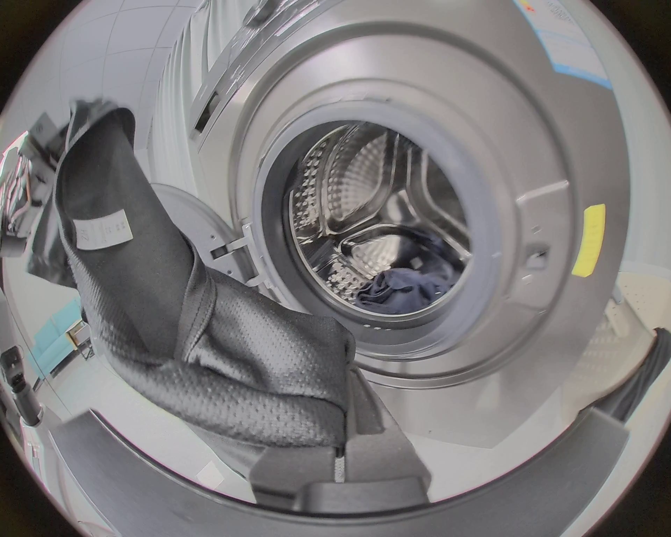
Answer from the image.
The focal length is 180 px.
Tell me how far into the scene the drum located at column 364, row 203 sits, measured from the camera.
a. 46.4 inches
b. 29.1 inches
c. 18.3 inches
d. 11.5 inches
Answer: c
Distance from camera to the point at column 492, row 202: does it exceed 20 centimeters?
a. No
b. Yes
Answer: a
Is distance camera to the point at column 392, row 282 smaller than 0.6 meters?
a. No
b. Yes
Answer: b
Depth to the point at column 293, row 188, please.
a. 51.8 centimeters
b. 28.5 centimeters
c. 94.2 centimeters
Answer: b
